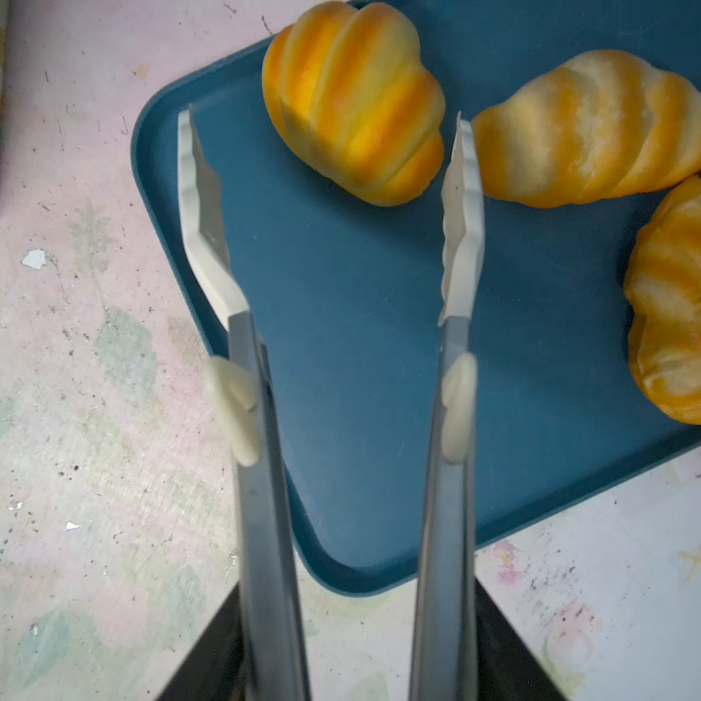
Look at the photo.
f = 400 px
1. quick one: in the image, would the twisted roll located at (600, 127) go down or up to get to the blue tray located at (357, 364)?
Down
2. If the twisted roll located at (600, 127) stays put, does the gripper need to shift left to align with it?
Nope
3. The blue tray located at (357, 364) doesn't move. Which way, right or left, does the twisted roll located at (600, 127) need to travel in the image to reach it?
Left
